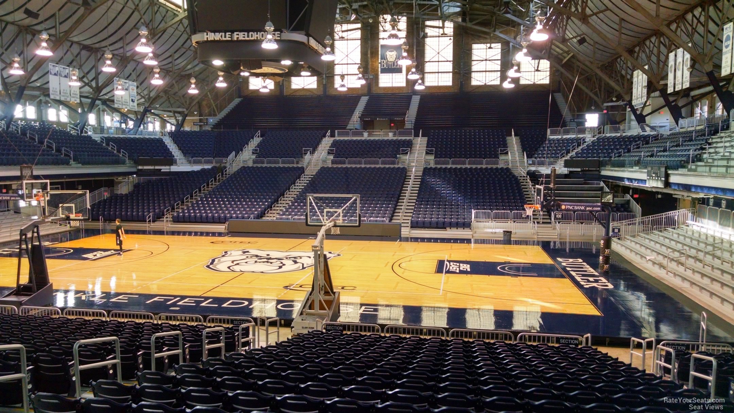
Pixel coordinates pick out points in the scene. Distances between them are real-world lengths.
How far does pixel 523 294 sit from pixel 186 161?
32075 millimetres

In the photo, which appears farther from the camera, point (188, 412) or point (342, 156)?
point (342, 156)

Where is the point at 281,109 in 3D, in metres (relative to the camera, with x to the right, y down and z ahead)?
(-8.42, -9.49, 47.59)

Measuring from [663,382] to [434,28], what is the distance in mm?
42765

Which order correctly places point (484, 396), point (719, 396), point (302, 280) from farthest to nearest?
point (302, 280) > point (719, 396) > point (484, 396)

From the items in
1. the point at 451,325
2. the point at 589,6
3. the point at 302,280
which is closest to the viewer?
the point at 451,325

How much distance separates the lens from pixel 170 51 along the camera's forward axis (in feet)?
132

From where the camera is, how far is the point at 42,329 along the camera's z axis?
921cm

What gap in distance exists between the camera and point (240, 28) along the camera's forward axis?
525 inches

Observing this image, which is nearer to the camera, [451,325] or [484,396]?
[484,396]

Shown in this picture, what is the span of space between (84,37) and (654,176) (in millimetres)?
35532

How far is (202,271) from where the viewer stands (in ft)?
60.7

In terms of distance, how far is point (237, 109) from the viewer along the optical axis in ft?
159

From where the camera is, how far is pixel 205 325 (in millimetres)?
10398

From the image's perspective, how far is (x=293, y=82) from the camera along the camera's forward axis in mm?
49688

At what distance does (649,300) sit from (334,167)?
81.0ft

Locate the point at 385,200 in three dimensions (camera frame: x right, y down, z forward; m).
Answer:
(1.16, -0.37, 30.50)

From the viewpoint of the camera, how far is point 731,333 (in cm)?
1186

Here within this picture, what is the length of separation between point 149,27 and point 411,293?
29159 mm

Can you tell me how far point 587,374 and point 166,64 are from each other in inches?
1692

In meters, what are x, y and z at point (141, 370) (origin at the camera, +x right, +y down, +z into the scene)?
(-3.74, 2.72, 8.05)

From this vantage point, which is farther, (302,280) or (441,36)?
(441,36)

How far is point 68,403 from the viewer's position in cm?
455
